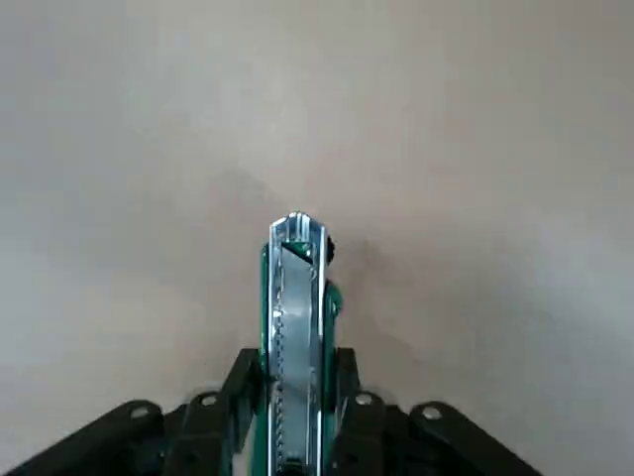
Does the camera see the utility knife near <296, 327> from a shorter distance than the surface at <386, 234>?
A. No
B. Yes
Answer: B
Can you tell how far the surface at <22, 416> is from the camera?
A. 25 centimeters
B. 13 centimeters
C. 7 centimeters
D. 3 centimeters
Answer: A
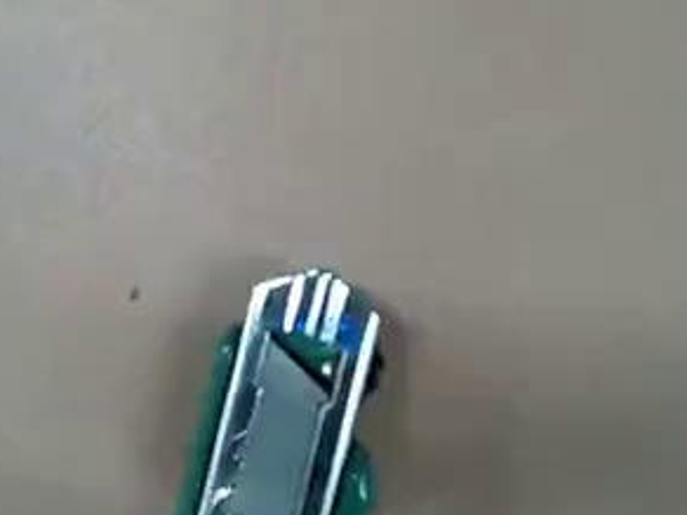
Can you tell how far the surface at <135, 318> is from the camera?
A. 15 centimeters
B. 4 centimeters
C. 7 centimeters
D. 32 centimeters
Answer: A
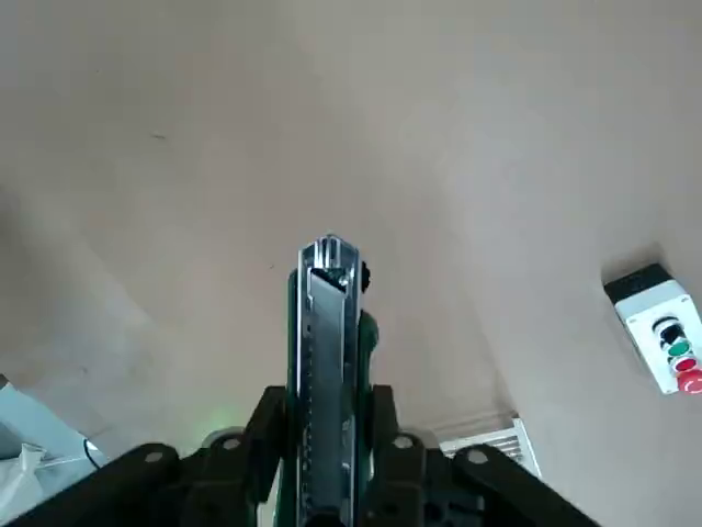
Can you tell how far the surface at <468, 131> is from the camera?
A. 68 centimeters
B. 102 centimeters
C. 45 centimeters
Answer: C
